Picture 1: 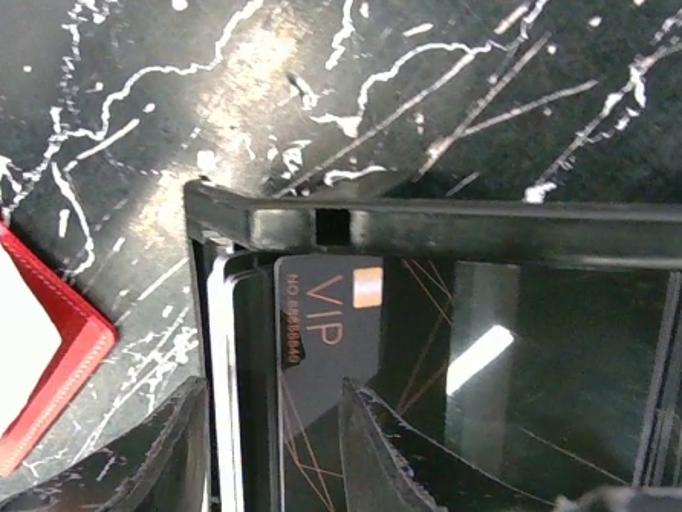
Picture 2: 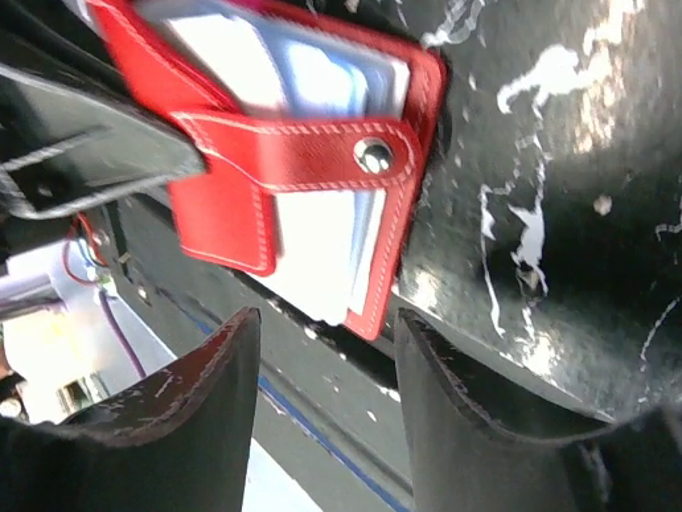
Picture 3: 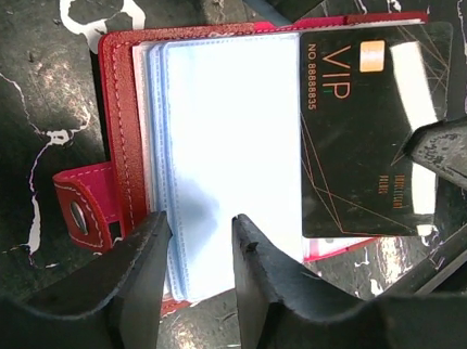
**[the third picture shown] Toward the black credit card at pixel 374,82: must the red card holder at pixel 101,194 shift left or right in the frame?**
right

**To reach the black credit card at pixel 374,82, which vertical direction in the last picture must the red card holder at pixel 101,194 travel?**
up

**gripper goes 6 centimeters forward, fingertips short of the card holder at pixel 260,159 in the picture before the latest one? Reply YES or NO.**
NO

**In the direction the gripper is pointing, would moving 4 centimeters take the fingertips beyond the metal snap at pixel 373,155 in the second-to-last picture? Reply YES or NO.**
YES

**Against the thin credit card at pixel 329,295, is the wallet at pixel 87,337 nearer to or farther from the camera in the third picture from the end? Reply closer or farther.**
farther

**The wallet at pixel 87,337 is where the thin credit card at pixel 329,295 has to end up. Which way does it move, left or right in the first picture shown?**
left

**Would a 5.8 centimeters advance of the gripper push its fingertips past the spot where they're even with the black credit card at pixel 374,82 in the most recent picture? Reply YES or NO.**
YES

